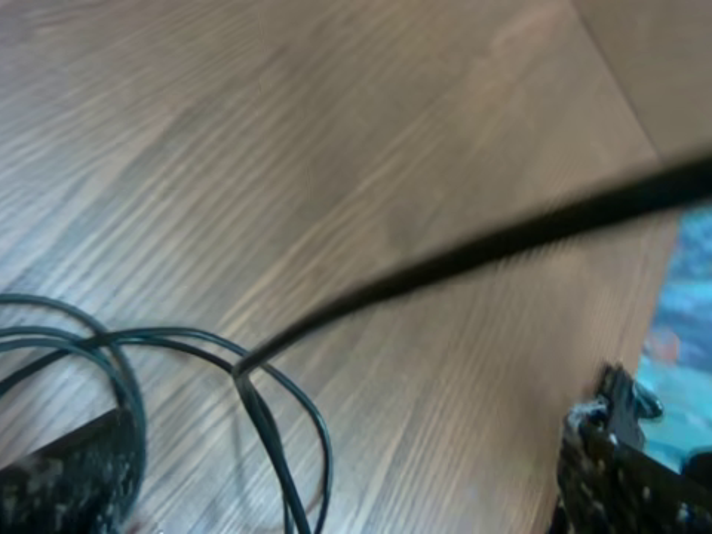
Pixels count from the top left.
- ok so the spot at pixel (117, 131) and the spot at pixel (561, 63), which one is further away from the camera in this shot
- The spot at pixel (561, 63)
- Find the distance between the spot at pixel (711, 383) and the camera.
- 103.0 cm
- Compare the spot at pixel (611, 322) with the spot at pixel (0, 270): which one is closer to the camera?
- The spot at pixel (0, 270)
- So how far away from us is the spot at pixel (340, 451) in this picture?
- 34.7 cm
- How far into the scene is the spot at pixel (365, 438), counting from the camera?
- 36.2 cm
